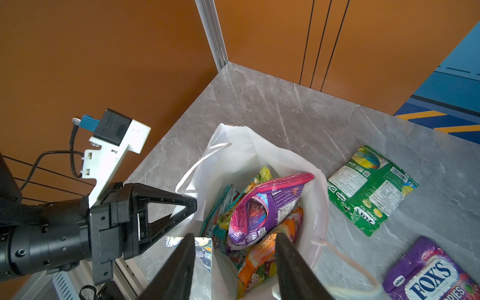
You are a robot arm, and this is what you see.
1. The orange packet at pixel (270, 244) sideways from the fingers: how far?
The TCP must translate sideways to align with the orange packet at pixel (270, 244), by 2 inches to the right.
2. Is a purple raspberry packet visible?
Yep.
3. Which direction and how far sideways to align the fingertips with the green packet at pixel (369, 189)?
The sideways correction needed to align the end effector with the green packet at pixel (369, 189) is 12 inches to the right.
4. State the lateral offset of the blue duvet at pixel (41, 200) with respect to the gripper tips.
I can't tell, because I don't see any blue duvet.
